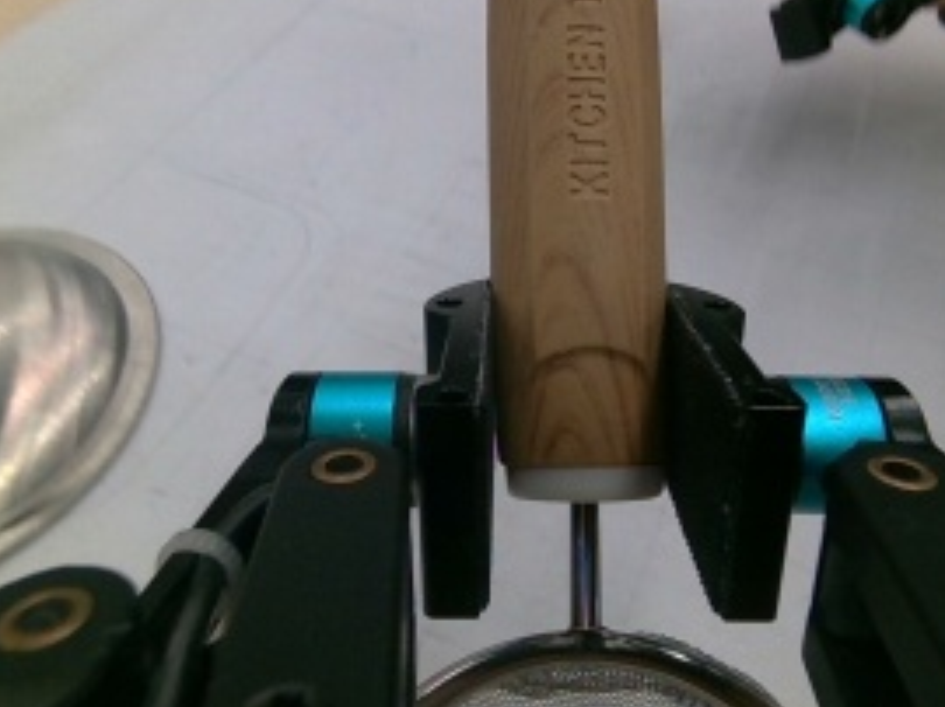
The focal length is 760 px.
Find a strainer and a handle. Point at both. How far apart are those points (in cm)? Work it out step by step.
Strainer: at (589, 677), depth ≈ 8.8 cm
Handle: at (572, 5), depth ≈ 10.2 cm
Offset in the image plane ≈ 8.4 cm
Depth offset = 10.2 − 8.8 = 1.4 cm
Straight-line distance = √(offset in the image plane² + depth offset²) = √(8.4² + 1.4²) = 8.5 cm
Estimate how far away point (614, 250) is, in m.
0.099
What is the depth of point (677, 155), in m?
0.326
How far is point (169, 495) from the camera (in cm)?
23.0
